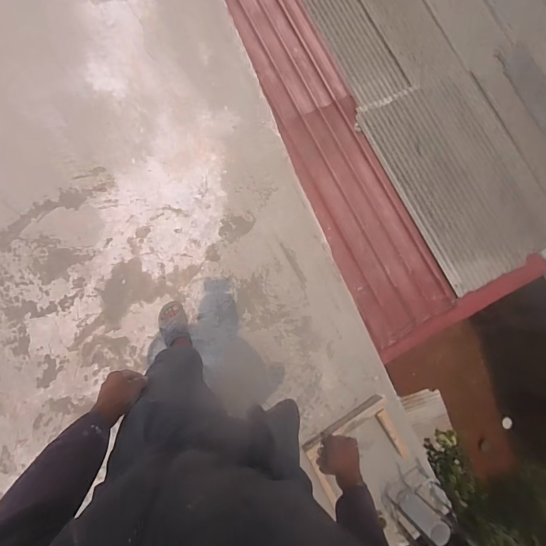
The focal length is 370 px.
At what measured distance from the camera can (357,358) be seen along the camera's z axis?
1.617 m

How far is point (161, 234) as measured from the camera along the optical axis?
153.9cm

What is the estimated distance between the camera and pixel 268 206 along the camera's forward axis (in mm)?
1634

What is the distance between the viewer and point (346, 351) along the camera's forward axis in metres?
1.617

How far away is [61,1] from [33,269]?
1.178m

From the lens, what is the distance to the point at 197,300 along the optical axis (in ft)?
5.060

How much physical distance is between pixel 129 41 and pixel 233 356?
1.463 meters

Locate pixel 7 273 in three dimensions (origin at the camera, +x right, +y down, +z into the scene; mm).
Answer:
(-1045, 4, 1442)

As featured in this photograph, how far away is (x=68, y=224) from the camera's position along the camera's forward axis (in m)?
1.485

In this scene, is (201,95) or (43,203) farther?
(201,95)

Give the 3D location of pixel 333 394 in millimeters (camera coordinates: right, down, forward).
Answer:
(265, 532, 1603)

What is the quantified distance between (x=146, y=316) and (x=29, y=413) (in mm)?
572

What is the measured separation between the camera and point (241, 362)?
154.9 centimetres

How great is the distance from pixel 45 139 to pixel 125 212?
0.454 m

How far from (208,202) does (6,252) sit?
0.814m

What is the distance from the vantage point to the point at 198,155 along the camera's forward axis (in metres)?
1.604

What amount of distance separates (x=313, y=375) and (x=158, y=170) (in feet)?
3.625

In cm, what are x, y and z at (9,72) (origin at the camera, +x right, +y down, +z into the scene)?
(-112.5, -85.7, 156.4)

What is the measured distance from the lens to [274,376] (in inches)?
60.59
